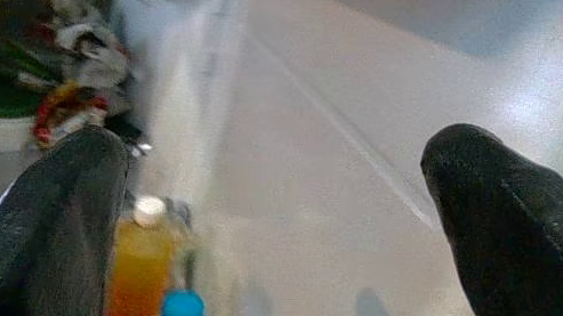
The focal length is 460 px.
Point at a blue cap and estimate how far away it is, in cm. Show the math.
Position in the image: (183, 306)
Opposite edges: (161, 312), (202, 312)
Span in the image = 202 - 161 = 41 px
True span ≈ 3.1 cm
Depth = focal length × true span / span in the image = 460 × 3.1 / 41 = 34.8 cm
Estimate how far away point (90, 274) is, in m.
0.079
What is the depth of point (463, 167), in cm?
8.4
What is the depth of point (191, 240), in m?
0.590
